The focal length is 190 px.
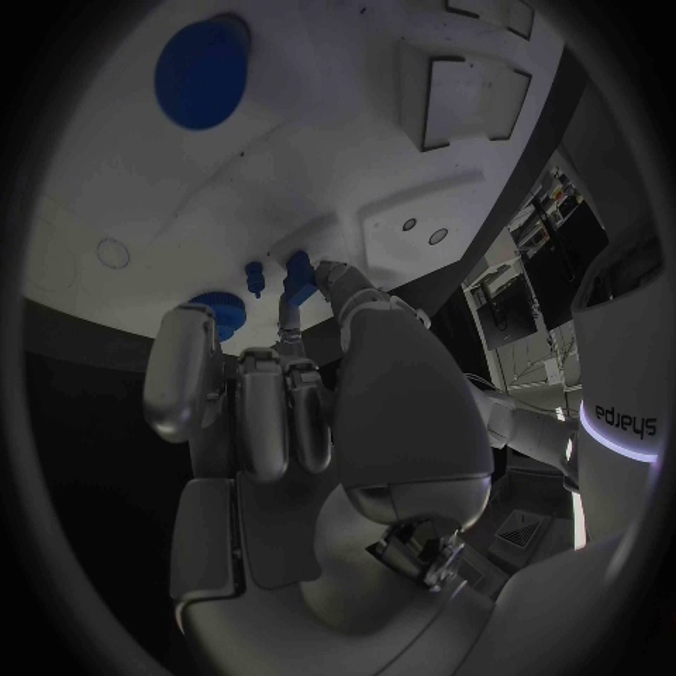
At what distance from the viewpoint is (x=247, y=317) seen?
0.20 m

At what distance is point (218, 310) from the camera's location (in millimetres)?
156

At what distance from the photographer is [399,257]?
0.621 feet

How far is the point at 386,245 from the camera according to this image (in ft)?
0.55

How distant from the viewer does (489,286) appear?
1063 millimetres

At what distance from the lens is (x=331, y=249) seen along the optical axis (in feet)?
0.50

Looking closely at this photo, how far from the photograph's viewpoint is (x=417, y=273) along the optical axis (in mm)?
237
